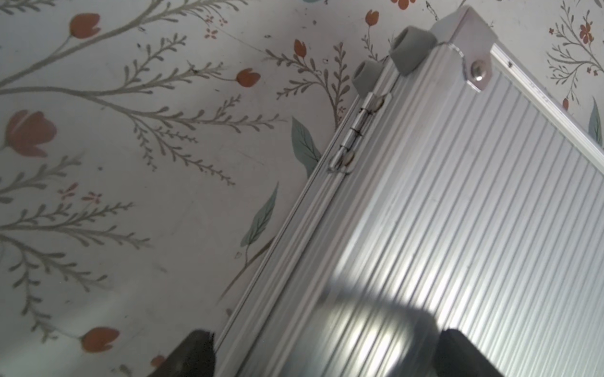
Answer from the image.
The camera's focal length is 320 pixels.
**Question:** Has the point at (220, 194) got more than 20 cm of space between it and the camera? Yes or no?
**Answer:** no

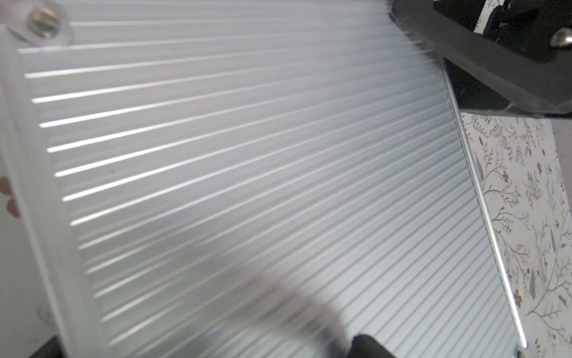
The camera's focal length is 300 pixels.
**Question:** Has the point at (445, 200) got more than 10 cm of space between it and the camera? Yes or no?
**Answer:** yes

